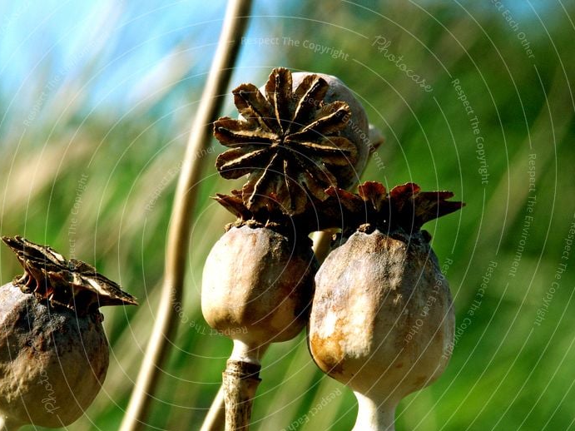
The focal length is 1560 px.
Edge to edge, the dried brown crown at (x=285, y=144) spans 0.034m.
